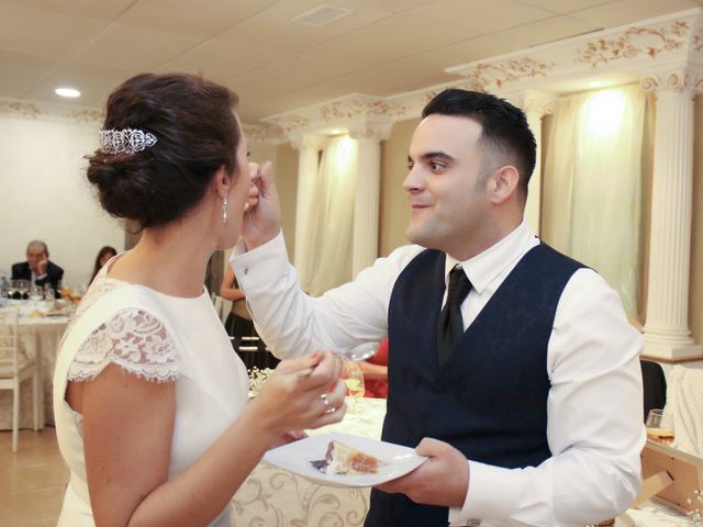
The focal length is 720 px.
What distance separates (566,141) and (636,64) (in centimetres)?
102

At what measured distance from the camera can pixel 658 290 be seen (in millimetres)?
5250

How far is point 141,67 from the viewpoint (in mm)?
6992

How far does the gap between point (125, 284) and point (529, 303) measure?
0.79 meters

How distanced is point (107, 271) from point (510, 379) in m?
0.82

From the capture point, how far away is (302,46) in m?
5.93

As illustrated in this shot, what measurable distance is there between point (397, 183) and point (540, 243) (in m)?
6.84

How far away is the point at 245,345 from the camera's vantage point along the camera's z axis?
744 centimetres

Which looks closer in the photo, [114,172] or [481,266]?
[114,172]

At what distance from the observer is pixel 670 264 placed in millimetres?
5168

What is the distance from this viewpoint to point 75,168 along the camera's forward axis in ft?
32.2

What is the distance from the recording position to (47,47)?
6.39 metres

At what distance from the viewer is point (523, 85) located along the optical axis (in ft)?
20.2

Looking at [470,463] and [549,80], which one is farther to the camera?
[549,80]

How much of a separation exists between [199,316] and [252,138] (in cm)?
942

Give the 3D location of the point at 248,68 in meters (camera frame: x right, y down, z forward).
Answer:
(-0.97, -1.84, 6.82)

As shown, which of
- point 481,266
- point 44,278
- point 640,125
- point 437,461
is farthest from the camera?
point 44,278

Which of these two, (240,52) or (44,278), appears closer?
(240,52)

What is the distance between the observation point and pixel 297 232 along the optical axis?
9688 millimetres

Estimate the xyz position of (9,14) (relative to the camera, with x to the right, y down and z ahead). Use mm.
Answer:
(-2559, -1860, 5402)

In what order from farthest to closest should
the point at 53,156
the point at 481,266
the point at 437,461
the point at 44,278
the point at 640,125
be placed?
the point at 53,156
the point at 44,278
the point at 640,125
the point at 481,266
the point at 437,461

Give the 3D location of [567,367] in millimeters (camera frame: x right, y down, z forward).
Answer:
(412, 198, 1378)

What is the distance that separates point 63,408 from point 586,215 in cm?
533
